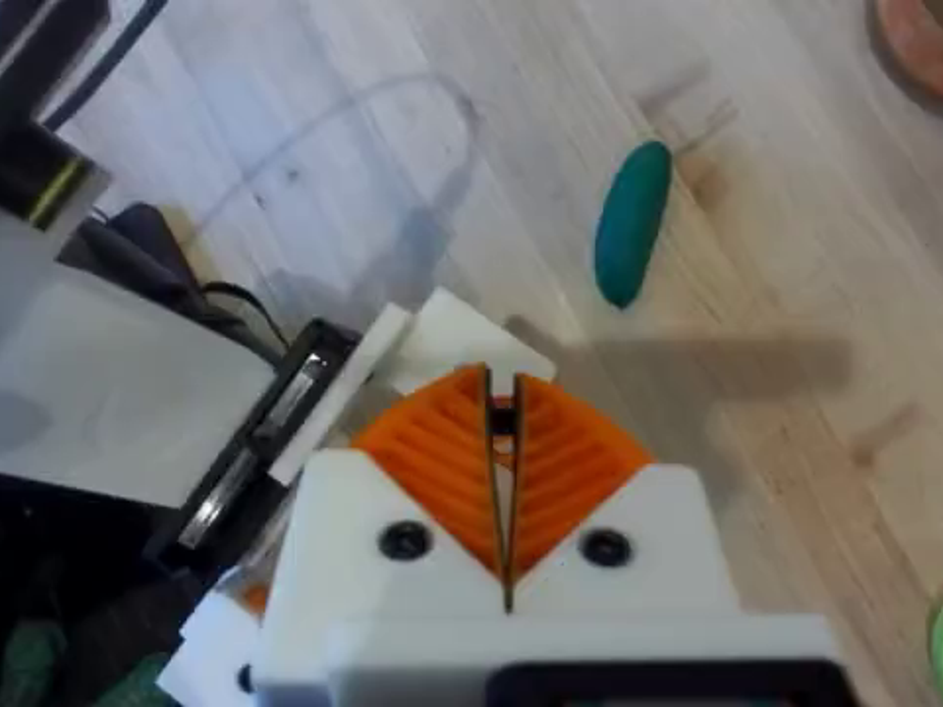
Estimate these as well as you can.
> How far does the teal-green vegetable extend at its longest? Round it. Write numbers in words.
Nine centimetres.
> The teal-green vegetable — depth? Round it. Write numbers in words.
Thirty-eight centimetres.
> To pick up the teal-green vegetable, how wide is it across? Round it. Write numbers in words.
Three centimetres.
